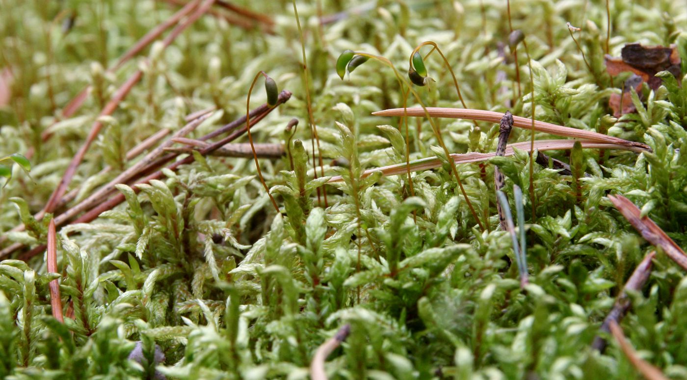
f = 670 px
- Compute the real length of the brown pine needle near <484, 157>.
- 41 millimeters.
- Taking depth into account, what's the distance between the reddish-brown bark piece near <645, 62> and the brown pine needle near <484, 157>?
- 30 millimeters.
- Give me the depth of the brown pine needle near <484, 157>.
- 87 millimeters.
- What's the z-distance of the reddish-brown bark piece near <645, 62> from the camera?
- 95 millimeters.
